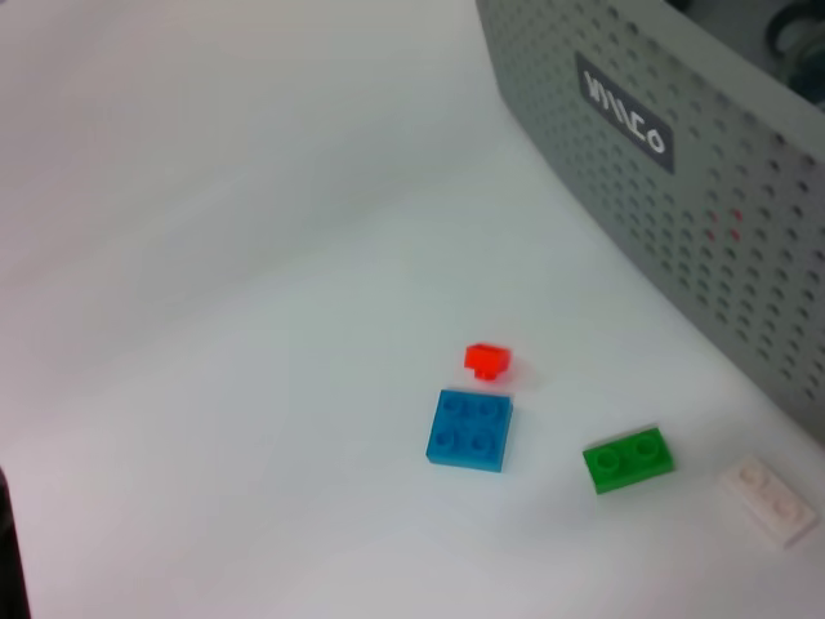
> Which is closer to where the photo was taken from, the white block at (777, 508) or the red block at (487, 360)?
white block
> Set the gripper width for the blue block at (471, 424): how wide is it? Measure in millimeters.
31
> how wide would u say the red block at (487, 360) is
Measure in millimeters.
18
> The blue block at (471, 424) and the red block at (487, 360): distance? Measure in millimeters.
30
